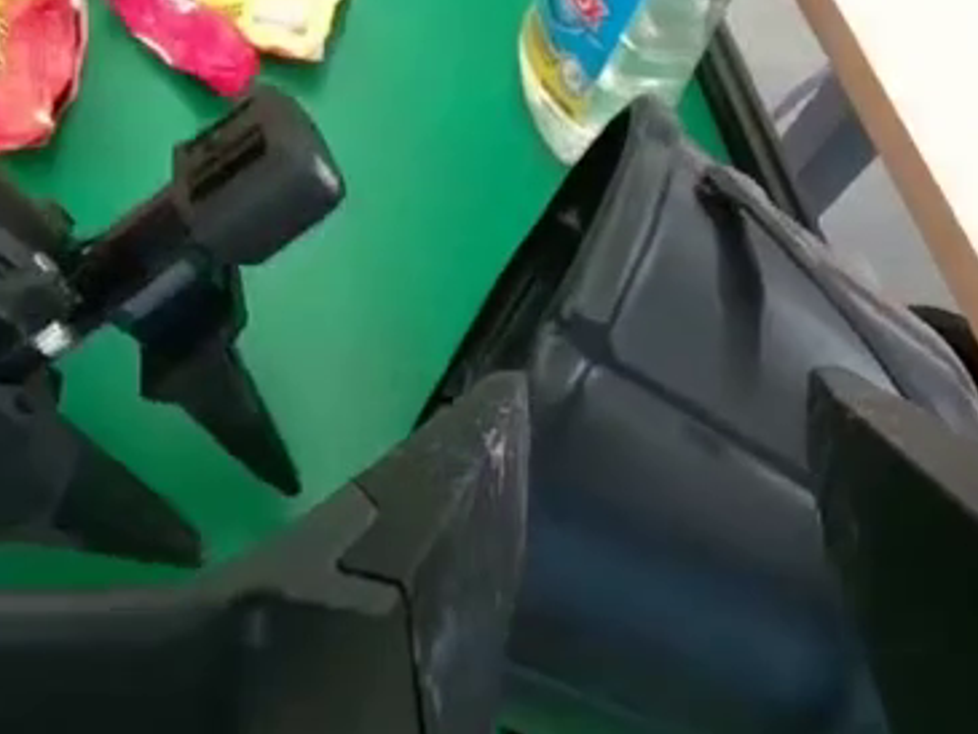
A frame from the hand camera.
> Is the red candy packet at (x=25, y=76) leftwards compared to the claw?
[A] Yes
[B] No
[A] Yes
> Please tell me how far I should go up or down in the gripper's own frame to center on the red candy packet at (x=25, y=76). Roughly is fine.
1 cm up
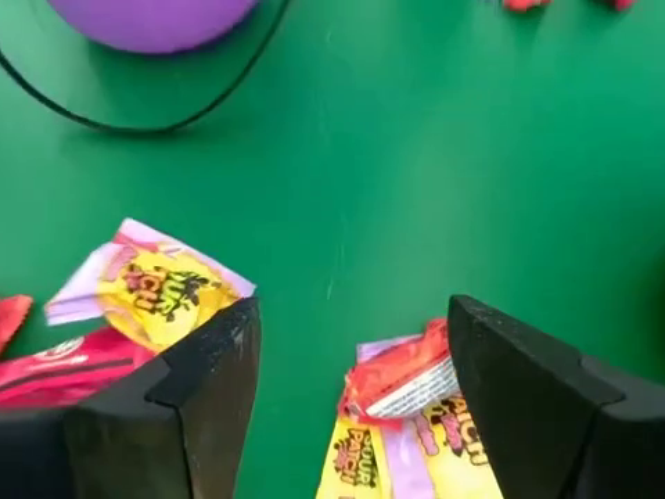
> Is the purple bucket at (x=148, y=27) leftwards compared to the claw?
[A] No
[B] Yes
[B] Yes
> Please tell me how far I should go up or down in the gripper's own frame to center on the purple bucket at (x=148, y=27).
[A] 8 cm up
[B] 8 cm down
[A] 8 cm up
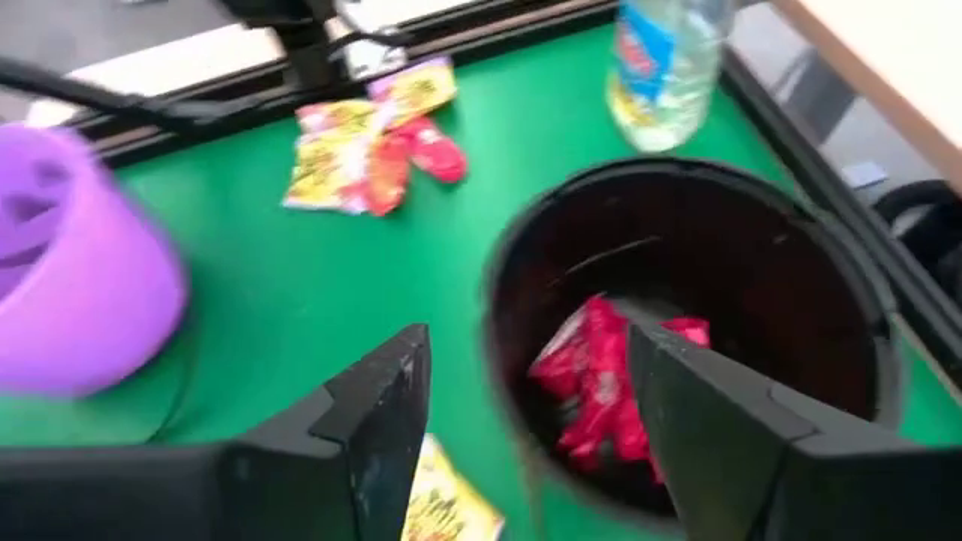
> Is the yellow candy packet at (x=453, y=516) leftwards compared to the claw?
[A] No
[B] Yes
[B] Yes
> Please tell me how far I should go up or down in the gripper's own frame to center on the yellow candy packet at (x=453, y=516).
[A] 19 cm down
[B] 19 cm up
[A] 19 cm down
